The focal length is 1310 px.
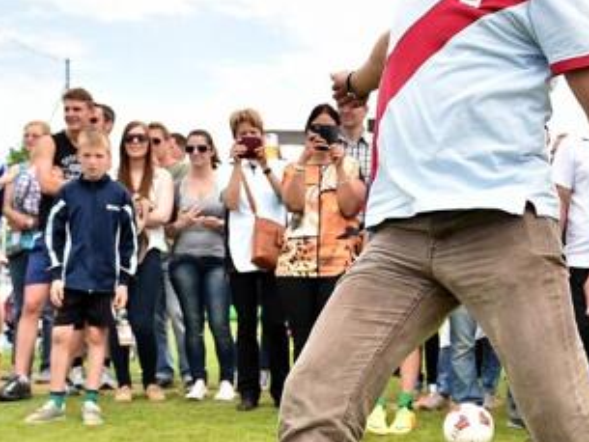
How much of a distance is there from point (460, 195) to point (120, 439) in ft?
17.2

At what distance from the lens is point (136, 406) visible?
1031cm

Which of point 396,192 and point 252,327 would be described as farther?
point 252,327

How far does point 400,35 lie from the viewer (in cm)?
387

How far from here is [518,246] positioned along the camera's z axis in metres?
3.64

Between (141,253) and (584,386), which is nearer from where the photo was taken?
(584,386)

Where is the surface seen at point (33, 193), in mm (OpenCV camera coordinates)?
(-2276, -235, 11766)

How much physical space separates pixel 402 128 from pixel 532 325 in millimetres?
674

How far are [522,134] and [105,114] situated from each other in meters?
8.77

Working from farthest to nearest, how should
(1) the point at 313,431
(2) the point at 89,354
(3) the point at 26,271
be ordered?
(3) the point at 26,271 > (2) the point at 89,354 > (1) the point at 313,431

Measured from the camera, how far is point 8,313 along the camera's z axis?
13.4m

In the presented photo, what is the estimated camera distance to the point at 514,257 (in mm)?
3630

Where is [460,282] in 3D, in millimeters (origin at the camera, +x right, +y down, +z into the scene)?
(470, 175, 3676)

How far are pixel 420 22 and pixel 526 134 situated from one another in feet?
1.49

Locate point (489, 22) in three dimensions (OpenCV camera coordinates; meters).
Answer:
(0.55, -0.56, 3.64)

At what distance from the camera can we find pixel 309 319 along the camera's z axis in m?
9.52

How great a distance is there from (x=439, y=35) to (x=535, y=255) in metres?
0.68

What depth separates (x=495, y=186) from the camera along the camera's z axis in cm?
360

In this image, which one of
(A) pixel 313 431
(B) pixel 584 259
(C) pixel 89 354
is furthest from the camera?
(C) pixel 89 354

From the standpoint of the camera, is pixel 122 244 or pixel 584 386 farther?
pixel 122 244

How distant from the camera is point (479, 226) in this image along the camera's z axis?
12.0 feet

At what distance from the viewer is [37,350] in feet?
46.1

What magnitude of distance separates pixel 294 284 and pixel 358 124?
1250mm
